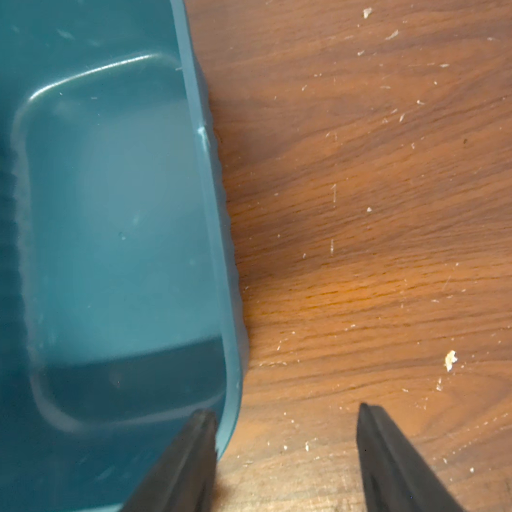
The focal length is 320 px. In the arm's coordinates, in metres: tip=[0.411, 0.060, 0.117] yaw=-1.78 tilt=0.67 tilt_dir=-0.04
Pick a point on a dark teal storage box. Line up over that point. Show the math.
Dark teal storage box: at (66, 331)
Going straight down, the gripper lands at: (294, 371)
Error right in the image: about -0.145 m
Error up in the image: about 0.019 m
Image right, in the arm's axes = (cos(yaw), sin(yaw)) = (cos(-1.78), sin(-1.78)) = (-0.208, -0.978)
Image up, in the arm's axes = (-sin(yaw), cos(yaw)) = (0.978, -0.208)
Move = error right * image right + error up * image up = -0.145 * (-0.208, -0.978) + 0.019 * (0.978, -0.208) = (0.049, 0.138) m
Goal = tip + move = (0.411, 0.060) + (0.049, 0.138) = (0.460, 0.198) m
Length of the move = sqrt(0.049^2 + 0.138^2) = 0.146 m
Lined up before the move (within 0.02 m)? 0.146 >= 0.02, so no
